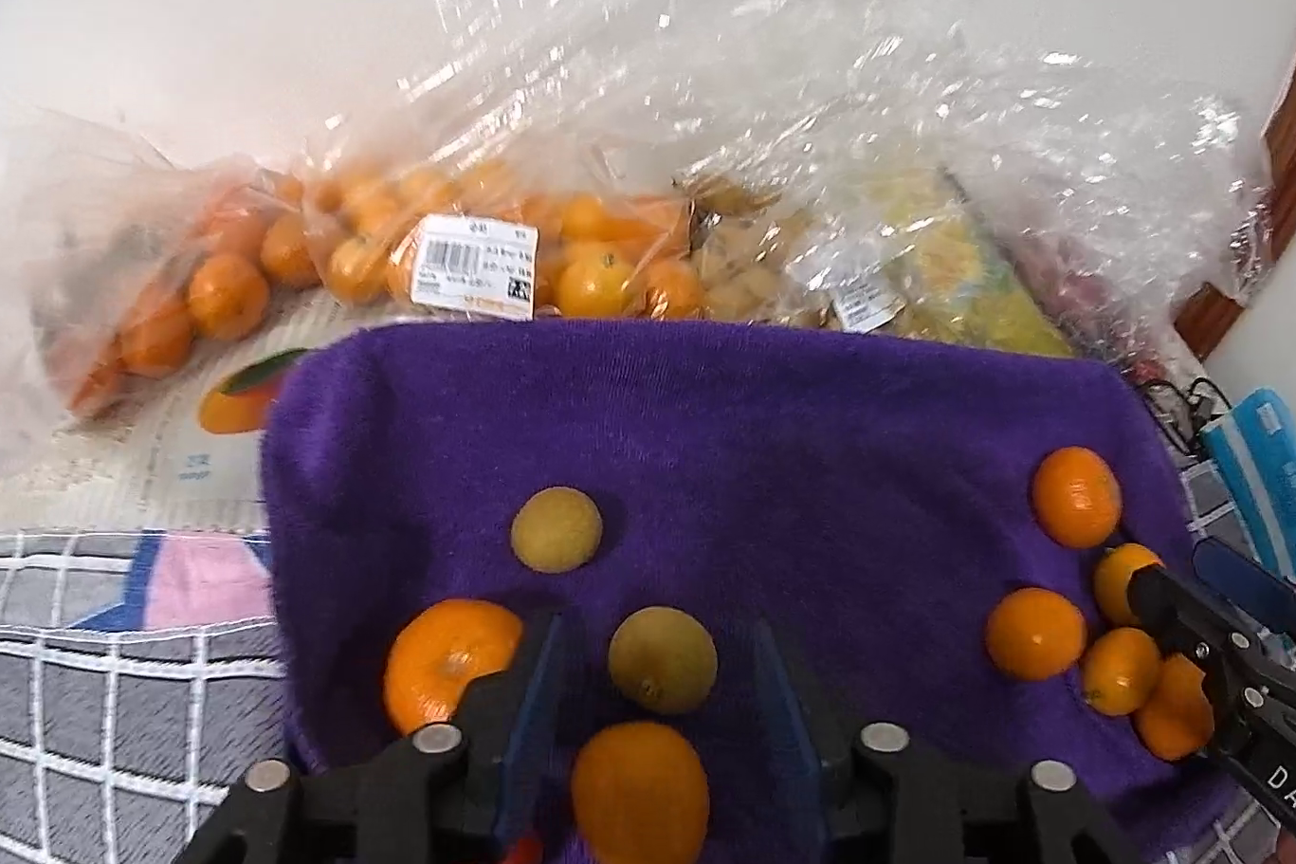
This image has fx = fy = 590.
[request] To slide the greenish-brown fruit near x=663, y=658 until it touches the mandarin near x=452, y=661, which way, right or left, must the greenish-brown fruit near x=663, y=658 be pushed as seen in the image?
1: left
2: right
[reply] 1
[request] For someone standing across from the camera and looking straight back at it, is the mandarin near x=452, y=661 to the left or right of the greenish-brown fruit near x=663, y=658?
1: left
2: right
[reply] 2
